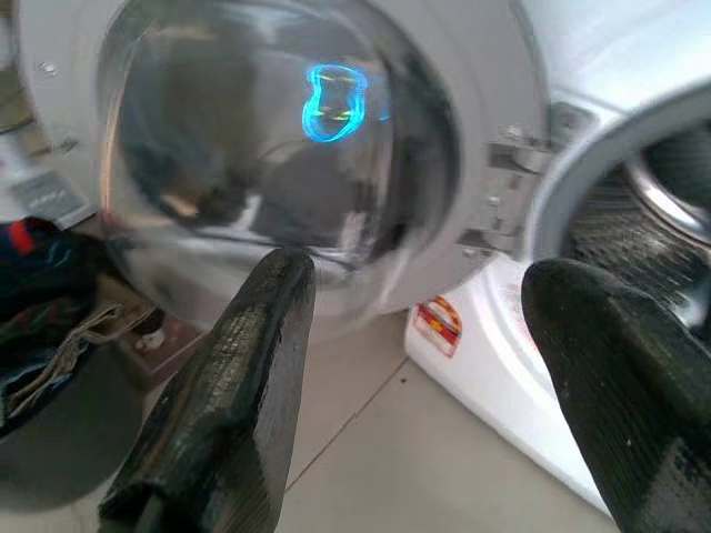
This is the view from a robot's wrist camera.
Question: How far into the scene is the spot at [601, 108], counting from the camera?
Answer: The depth is 13.1 inches.

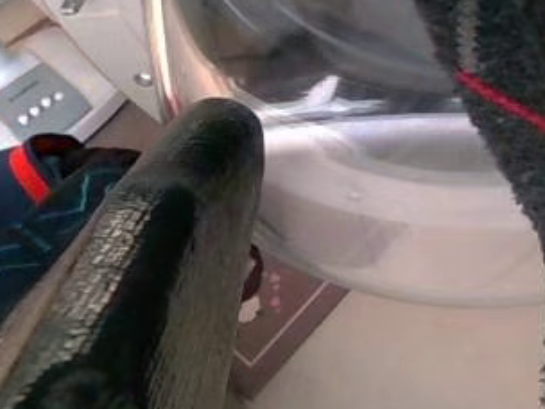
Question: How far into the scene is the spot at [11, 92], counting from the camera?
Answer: The depth is 39.3 inches.

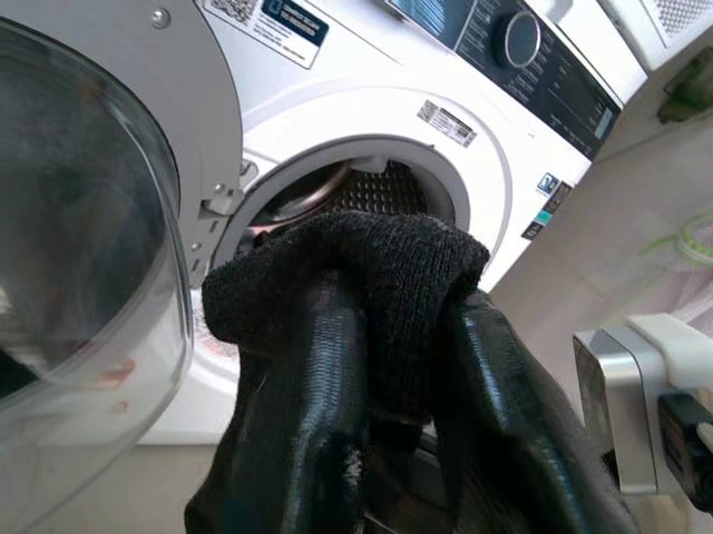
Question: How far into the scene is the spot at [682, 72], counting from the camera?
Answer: The depth is 27.6 inches.

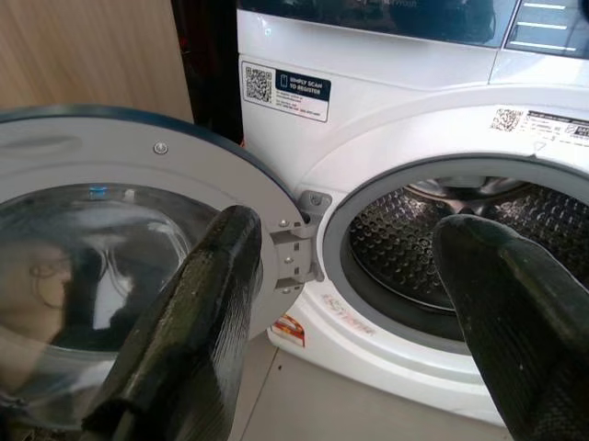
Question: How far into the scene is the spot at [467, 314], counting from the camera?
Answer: The depth is 3.3 inches.

